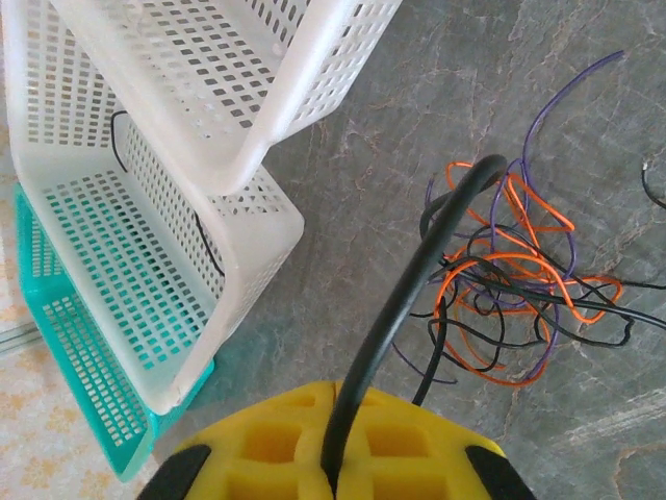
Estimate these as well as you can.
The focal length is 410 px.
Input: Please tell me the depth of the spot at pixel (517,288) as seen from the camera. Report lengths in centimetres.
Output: Depth: 23.0 centimetres.
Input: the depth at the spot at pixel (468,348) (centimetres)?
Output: 26.9 centimetres or so.
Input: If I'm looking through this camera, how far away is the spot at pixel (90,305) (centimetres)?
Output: It's about 41.8 centimetres away.
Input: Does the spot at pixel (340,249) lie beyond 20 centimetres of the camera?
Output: Yes
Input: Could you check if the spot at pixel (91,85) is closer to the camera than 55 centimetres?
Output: Yes
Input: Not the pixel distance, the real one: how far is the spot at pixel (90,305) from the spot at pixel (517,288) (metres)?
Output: ~0.406 metres
